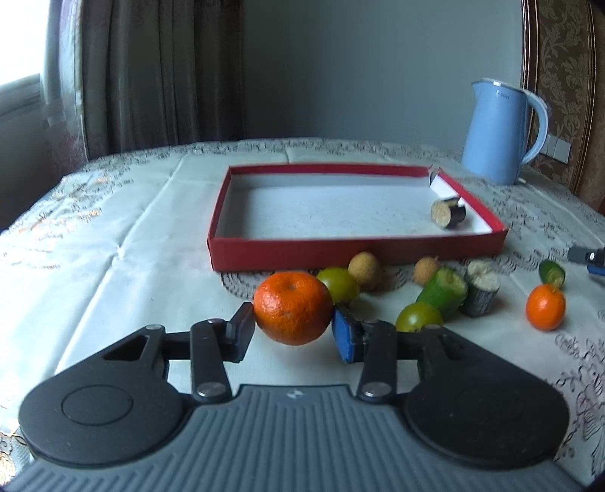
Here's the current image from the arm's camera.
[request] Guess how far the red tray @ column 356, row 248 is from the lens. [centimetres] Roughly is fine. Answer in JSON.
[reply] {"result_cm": 23}
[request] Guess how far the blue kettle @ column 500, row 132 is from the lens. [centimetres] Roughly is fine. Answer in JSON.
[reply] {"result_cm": 46}
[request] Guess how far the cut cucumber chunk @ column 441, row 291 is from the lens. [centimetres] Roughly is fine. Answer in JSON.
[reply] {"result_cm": 19}
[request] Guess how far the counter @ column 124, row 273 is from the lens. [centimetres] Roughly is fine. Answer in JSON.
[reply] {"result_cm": 23}
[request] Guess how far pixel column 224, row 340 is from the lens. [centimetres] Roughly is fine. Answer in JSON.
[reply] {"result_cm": 10}
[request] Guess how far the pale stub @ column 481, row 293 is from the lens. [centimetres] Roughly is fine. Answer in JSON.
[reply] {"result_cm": 19}
